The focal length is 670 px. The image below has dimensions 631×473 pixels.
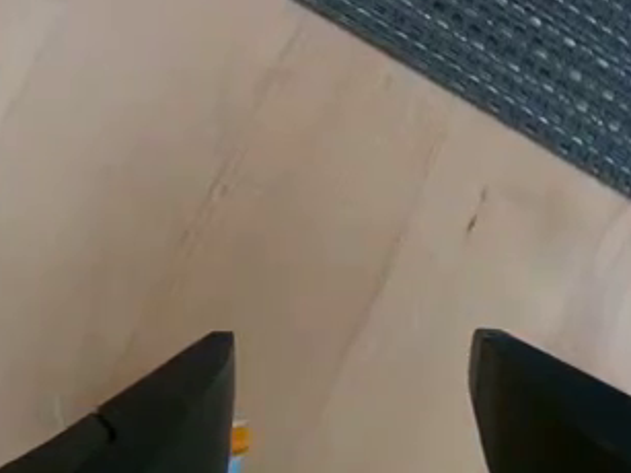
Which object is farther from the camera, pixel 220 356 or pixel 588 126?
pixel 588 126

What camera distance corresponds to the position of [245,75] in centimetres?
15.8

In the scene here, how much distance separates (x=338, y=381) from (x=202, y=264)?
0.146ft

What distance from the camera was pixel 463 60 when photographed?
0.568ft

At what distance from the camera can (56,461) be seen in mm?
62

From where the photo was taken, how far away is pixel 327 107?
16.3 cm

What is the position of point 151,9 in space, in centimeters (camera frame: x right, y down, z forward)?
(-3.8, -5.2, 15.1)

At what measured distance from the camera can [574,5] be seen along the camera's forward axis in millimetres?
182

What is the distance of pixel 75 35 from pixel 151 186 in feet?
0.123

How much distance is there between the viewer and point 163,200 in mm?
152

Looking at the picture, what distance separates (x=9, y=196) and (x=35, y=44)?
1.35 inches

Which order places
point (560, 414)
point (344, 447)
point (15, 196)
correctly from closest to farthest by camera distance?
point (560, 414) < point (15, 196) < point (344, 447)

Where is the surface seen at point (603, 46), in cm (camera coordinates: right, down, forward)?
(7.7, -5.1, 18.5)

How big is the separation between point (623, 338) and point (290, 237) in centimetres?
9.9

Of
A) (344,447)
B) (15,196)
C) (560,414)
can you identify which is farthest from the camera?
(344,447)

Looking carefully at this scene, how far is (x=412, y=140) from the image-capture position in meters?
0.170

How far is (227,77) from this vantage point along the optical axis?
6.15 inches

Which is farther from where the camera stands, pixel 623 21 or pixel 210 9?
pixel 623 21

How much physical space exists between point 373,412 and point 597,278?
7.2 centimetres

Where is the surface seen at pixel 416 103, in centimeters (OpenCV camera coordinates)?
(2.5, -3.3, 17.0)

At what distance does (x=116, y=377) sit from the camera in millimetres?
149

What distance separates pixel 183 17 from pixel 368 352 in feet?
0.302
